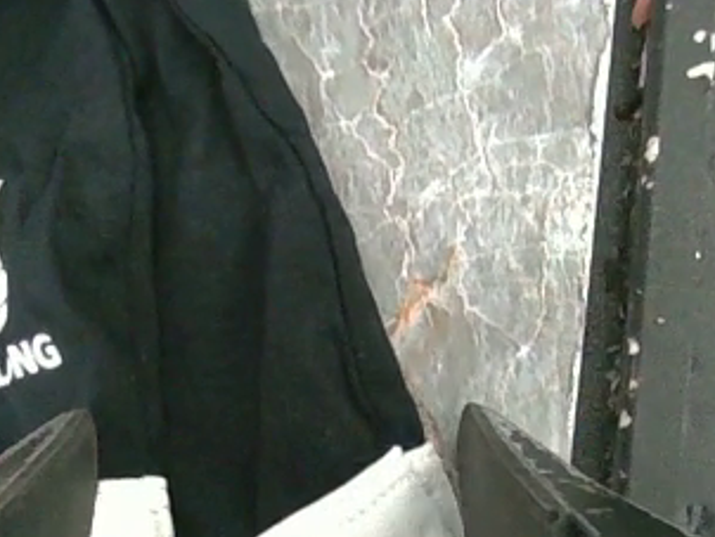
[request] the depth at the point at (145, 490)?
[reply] about 156 mm
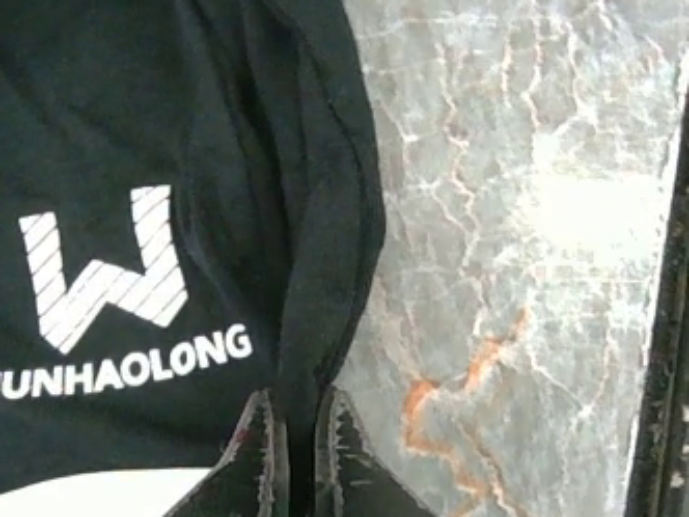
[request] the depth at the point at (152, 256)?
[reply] about 161 mm
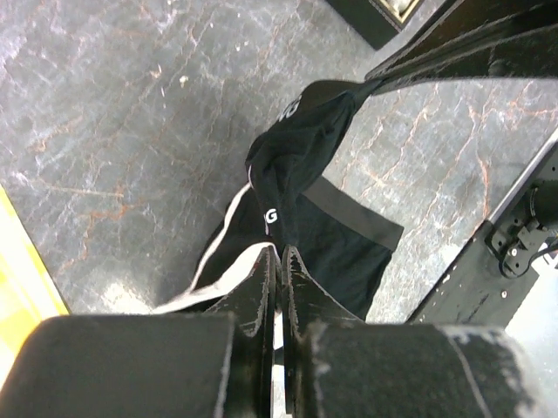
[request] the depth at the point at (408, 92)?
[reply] about 400 mm
